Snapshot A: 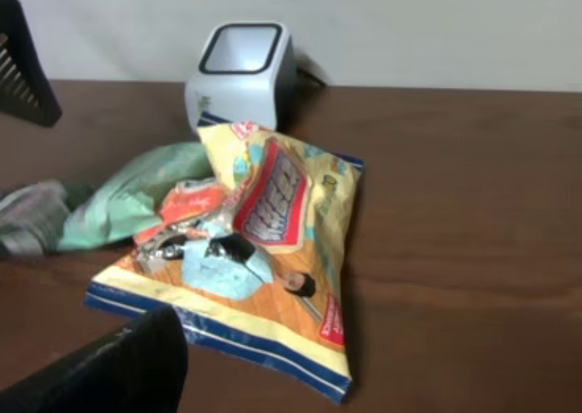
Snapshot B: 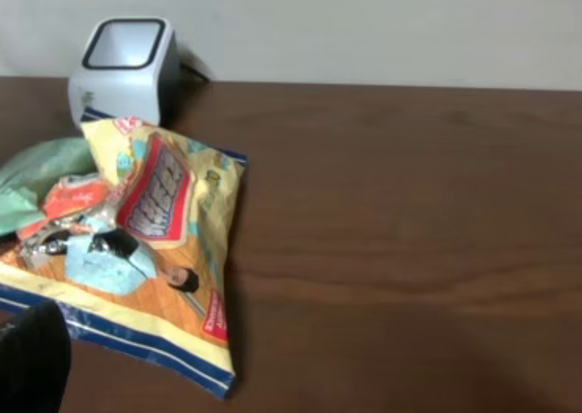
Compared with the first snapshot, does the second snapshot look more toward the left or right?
Right
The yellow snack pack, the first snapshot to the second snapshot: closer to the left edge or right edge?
Left edge
